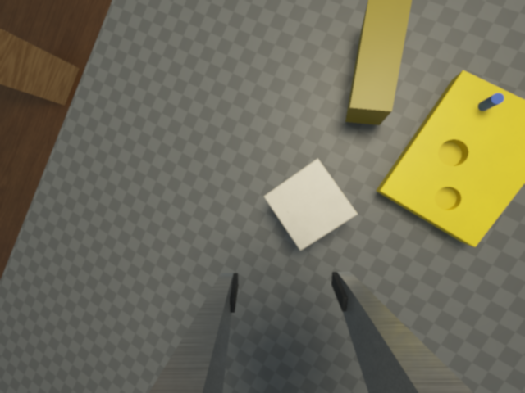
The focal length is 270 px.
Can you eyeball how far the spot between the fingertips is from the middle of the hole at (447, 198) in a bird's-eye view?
11.7 centimetres

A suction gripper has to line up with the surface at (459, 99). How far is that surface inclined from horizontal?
0°

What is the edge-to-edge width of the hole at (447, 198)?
1.8 centimetres

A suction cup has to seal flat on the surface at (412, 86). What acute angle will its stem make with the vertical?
0°

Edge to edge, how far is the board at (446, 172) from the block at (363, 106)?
2.8 centimetres

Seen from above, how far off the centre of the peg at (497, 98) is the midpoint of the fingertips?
17.0 centimetres

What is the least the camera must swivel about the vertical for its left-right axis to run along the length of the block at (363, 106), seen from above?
81°

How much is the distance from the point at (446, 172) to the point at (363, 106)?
8.3 centimetres

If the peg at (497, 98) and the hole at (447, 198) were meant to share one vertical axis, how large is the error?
7.3 centimetres

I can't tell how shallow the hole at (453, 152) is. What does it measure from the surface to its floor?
1.1 centimetres

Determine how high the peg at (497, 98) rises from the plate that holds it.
1.7 centimetres

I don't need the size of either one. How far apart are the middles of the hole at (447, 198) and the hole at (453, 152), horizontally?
3.5 centimetres

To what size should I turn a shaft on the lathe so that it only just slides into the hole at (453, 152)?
2.1 centimetres

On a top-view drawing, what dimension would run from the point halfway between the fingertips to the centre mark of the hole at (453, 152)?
13.4 centimetres

